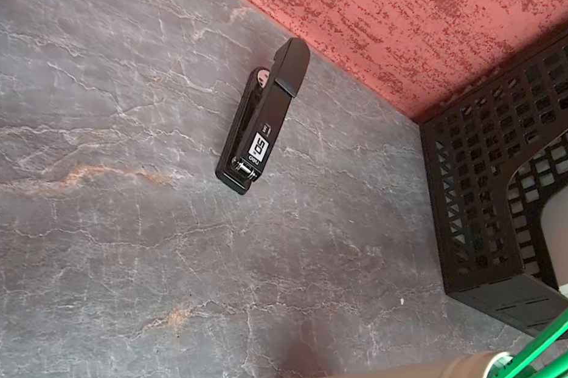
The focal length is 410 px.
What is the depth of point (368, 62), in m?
0.57
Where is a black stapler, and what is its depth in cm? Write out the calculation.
Pixel: (274, 84)
Edges: (228, 187), (294, 37)
Size in the image = √((294 − 228)² + (187 − 37)²) = 164 px
Real size ≈ 14.9 cm
Depth = focal length × real size / size in the image = 410 × 14.9 / 164 = 37.2 cm
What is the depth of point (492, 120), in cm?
52.3
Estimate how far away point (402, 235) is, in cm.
48.9
